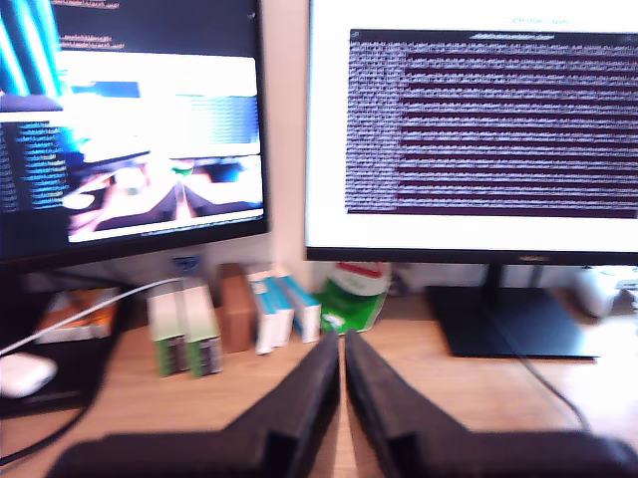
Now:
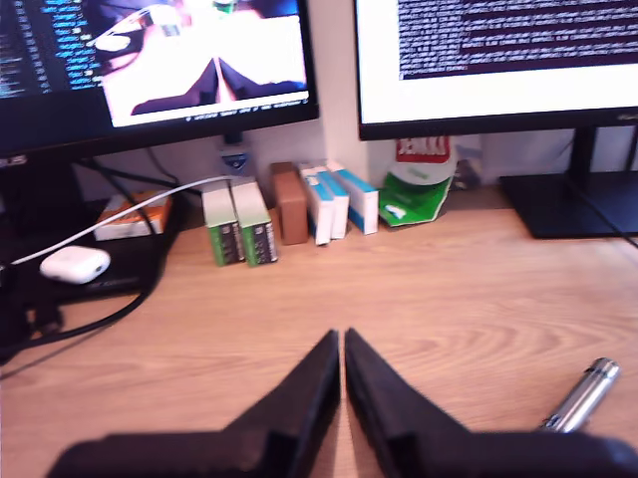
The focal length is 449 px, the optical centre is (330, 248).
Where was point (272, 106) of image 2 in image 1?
[226, 222]
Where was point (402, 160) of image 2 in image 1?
[340, 268]
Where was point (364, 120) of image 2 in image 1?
[309, 244]
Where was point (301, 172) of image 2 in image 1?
[248, 277]
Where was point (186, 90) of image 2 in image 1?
[150, 209]
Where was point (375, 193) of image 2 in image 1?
[316, 307]
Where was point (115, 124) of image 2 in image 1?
[71, 240]
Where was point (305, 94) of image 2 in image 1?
[260, 211]
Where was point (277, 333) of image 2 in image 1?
hidden
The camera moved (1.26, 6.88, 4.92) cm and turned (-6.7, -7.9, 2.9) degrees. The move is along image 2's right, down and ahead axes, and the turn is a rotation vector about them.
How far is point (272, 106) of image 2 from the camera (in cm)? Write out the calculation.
In image 1: (226, 222)
Lens distortion: small
Corrected for the turn = (226, 222) rotated by (6.7, 7.9, -2.9) degrees = (286, 174)
Disparity in y = 174 − 106 = 68 px
Pixels from centre = 174 − 248 = -74 px
Depth = (focal length × move down − pixels from centre × move ahead) ÷ disparity = (449 × 6.88 − (-74) × 4.92) ÷ 68 = (3089.12 − (-364.08)) ÷ 68 = 3453.2 ÷ 68 = 50.8 cm
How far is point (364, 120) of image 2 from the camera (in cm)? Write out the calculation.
In image 1: (309, 244)
Lens distortion: small
Corrected for the turn = (309, 244) rotated by (6.7, 7.9, -2.9) degrees = (370, 191)
Disparity in y = 191 − 120 = 71 px
Pixels from centre = 191 − 248 = -57 px
Depth = (focal length × move down − pixels from centre × move ahead) ÷ disparity = (449 × 6.88 − (-57) × 4.92) ÷ 71 = (3089.12 − (-280.44)) ÷ 71 = 3369.56 ÷ 71 = 47.5 cm
